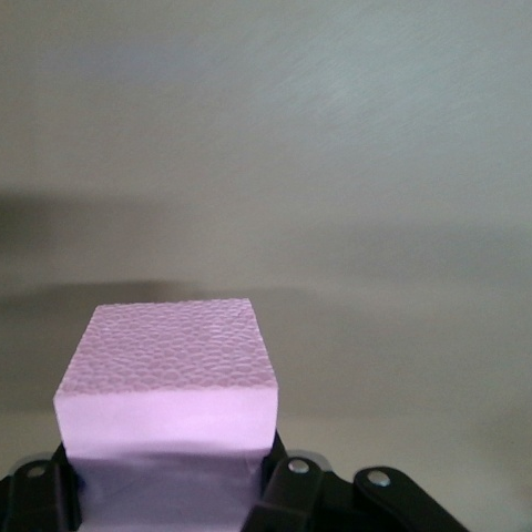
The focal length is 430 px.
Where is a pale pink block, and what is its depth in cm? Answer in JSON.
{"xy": [165, 377], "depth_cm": 11.8}
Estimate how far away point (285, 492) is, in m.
0.102
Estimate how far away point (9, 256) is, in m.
0.217
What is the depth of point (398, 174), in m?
0.218
